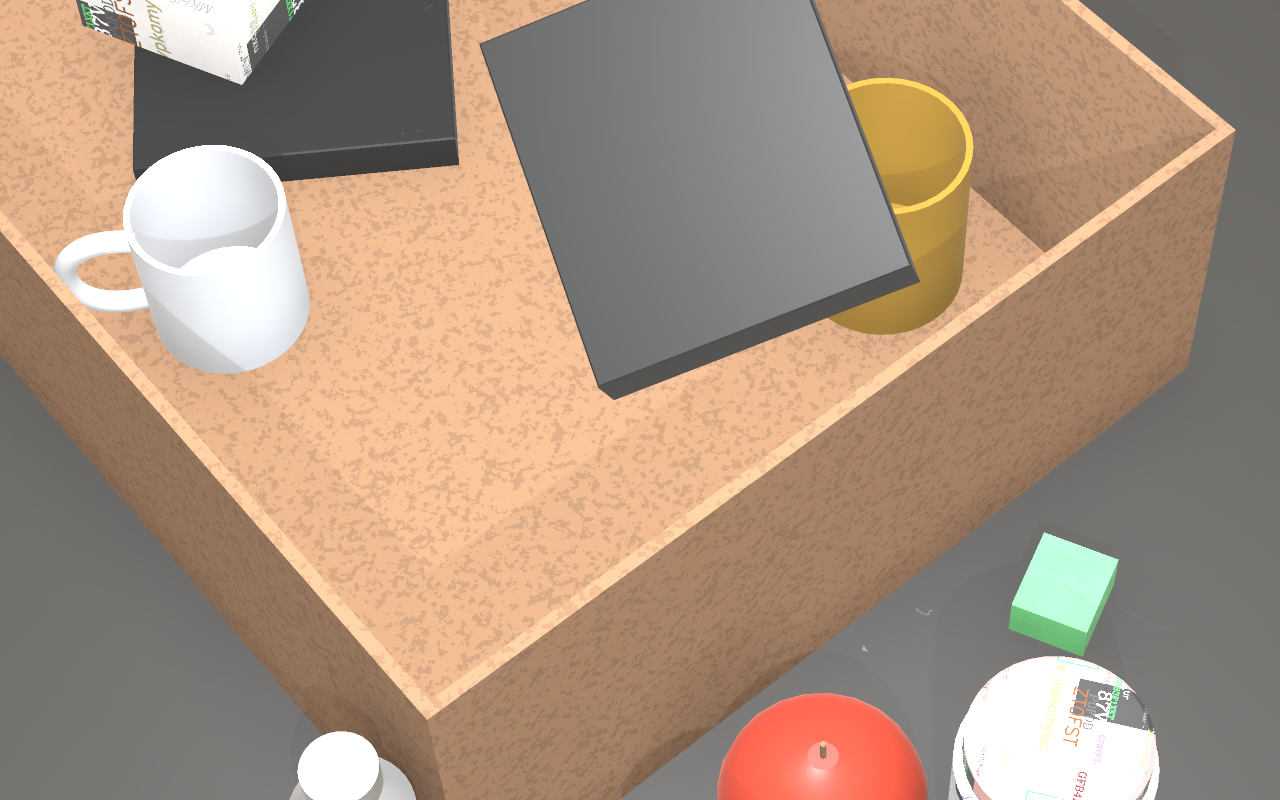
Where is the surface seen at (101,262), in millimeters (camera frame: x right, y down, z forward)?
(-249, -64, 1342)

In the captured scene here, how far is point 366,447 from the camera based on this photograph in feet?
4.20

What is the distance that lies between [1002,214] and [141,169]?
0.40m

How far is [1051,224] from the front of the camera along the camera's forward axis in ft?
4.27

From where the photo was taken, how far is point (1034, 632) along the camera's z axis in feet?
3.98

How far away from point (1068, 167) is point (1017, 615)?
19.9cm

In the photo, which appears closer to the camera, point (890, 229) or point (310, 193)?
point (890, 229)

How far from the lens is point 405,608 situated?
48.64 inches

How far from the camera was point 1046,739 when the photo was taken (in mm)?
1049

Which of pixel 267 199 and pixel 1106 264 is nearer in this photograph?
pixel 1106 264

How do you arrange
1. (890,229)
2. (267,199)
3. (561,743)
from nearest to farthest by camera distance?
(561,743) < (890,229) < (267,199)

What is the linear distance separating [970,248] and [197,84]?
371 mm

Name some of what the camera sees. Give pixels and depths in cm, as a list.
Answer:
- block (1063, 594): 120.5 cm
- box (695, 177): 121.1 cm

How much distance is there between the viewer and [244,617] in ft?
3.93

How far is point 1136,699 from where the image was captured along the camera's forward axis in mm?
1056

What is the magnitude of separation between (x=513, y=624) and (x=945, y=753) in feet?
0.62

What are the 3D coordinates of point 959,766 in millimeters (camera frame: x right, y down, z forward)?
(117, 134, 1065)

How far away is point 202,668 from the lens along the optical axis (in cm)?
122.7
